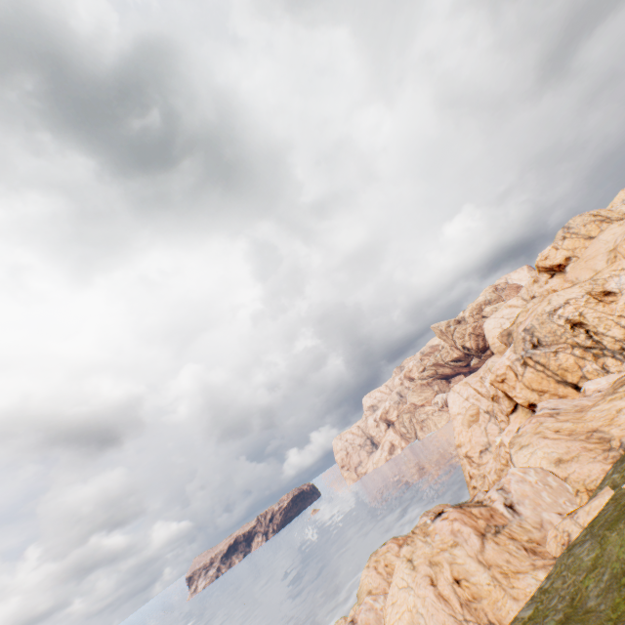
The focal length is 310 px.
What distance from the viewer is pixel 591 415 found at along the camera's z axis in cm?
3012

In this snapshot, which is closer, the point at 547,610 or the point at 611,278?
the point at 547,610

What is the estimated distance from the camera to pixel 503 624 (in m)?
17.2

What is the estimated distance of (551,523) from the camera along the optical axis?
21.7 m

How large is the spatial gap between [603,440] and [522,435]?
6.99 m

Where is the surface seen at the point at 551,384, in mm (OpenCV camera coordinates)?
(37248, 11197, 48750)

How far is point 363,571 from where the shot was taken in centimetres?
4409

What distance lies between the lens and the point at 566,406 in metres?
35.3

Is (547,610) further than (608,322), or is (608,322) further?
(608,322)

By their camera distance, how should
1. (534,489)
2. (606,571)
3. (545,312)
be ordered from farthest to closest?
(545,312) > (534,489) > (606,571)

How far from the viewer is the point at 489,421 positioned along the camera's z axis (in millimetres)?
71312

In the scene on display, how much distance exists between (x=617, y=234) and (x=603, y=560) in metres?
55.3

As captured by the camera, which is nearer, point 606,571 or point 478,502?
point 606,571

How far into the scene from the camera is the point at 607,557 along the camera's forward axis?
14.6 meters

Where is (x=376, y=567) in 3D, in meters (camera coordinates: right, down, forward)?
(8.65, 34.53, 42.25)

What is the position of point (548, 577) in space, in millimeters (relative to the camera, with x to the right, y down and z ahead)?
(13514, 15192, 17906)

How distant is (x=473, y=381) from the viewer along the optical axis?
7400cm

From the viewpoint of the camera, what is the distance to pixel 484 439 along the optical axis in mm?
71875

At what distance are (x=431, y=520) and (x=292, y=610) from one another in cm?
7459

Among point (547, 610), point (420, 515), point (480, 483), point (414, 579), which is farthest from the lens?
point (420, 515)

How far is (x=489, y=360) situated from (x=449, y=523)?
55.4 metres

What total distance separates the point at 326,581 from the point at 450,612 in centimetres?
7605

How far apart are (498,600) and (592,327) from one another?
42.9 meters
